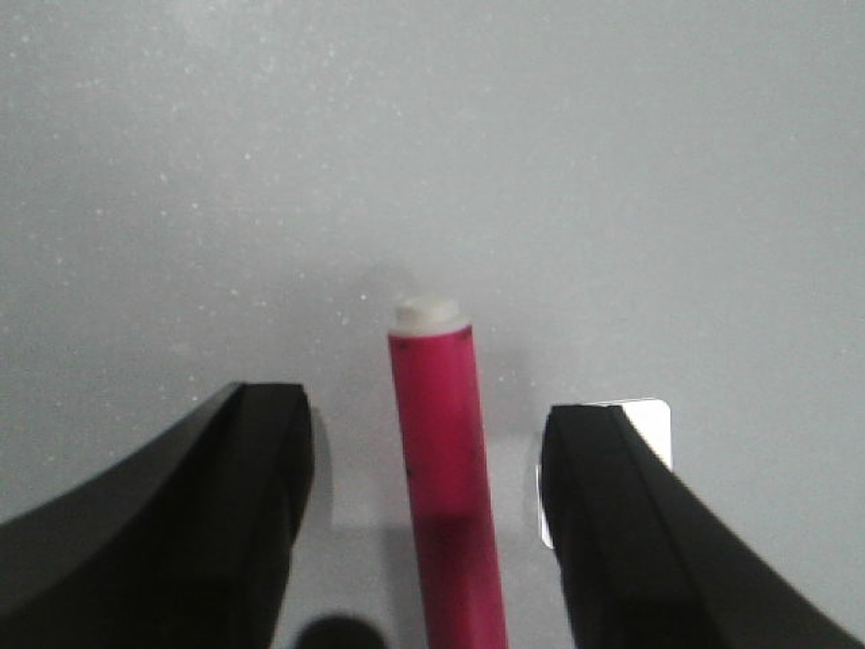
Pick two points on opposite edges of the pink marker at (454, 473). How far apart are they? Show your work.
Real size: about 1.4 cm
Opposite edges: (409, 479), (485, 470)
Size in the image = sqrt((485 - 409)^2 + (479 - 470)^2) = 77 px
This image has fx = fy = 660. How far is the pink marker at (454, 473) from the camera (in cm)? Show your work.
Depth = focal length * real size / size in the image = 660 * 1.4 / 77 = 12.0 cm
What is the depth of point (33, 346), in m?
0.116
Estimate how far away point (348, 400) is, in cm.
12.6
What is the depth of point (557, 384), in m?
0.132
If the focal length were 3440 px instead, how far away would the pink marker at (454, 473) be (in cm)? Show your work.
Depth = focal length * real size / size in the image = 3440 * 1.4 / 77 = 62.5 cm
